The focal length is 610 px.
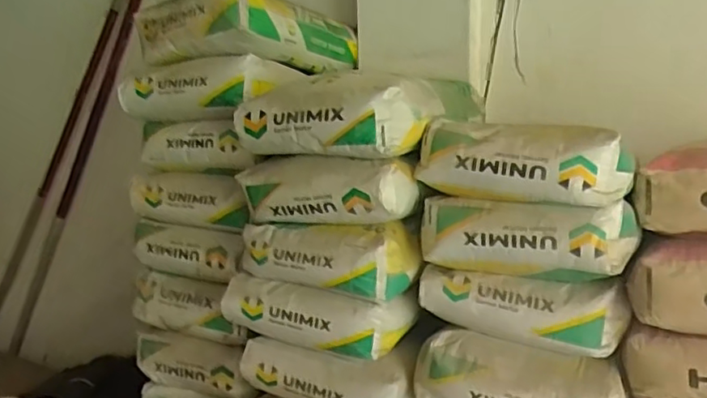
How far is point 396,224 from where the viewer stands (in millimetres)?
1153

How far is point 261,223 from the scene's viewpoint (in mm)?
1226

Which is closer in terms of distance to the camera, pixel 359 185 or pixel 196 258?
pixel 359 185

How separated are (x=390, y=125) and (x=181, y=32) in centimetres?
62.9

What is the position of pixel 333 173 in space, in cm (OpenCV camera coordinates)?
(-3.8, -4.9, 113.8)

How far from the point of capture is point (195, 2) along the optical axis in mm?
1360

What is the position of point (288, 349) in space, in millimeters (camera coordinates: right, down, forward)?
(-129, 300, 1203)

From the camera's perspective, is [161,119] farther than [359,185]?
Yes

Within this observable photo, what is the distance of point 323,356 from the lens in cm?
117.3

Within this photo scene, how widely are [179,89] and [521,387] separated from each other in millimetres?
934

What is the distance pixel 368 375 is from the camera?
3.702ft

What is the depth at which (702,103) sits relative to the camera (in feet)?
4.743

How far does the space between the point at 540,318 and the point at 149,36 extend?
41.45 inches

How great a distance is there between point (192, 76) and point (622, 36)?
1.022 meters

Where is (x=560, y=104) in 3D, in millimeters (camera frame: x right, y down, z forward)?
(522, -240, 1541)

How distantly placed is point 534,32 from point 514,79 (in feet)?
0.399

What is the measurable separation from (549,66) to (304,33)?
615mm

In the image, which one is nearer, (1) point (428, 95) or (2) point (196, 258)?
(1) point (428, 95)

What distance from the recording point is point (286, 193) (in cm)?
116.5

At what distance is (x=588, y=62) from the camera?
150.6cm

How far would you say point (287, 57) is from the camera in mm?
1414
